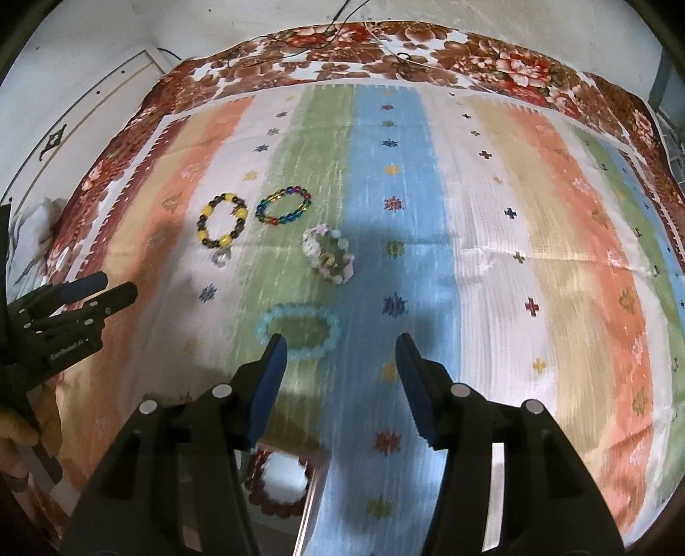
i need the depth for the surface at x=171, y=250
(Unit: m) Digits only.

0.291

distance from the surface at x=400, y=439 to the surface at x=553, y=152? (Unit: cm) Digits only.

50.1

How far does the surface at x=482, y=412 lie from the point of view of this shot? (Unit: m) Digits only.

0.063

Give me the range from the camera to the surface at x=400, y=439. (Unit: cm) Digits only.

17.5

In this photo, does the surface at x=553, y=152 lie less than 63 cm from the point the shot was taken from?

yes

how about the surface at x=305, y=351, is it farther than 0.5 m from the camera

no

